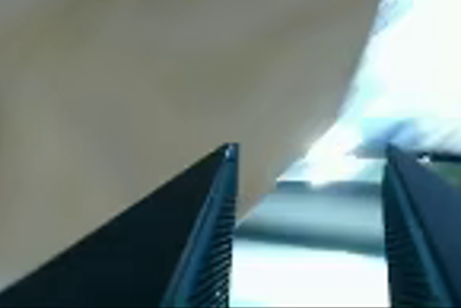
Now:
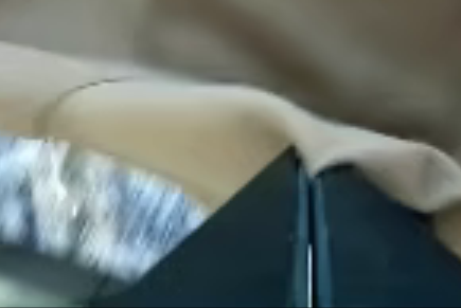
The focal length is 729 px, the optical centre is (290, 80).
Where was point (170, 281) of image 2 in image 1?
on the gripper
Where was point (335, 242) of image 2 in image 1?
on the gripper
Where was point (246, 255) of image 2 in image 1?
on the gripper
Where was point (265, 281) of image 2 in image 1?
on the gripper
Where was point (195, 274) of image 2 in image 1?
on the gripper
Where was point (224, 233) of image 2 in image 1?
on the gripper
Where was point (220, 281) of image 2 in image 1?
on the gripper
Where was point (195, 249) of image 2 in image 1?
on the gripper
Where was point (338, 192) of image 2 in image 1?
on the gripper
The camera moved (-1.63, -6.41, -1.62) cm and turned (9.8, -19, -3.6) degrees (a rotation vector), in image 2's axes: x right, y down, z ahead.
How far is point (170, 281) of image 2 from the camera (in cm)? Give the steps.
Same point in image 1: it moves with the camera, so can't triangulate
Depth ≈ 10.3 cm
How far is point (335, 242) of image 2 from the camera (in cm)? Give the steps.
Same point in image 1: it moves with the camera, so can't triangulate
Depth ≈ 11.5 cm
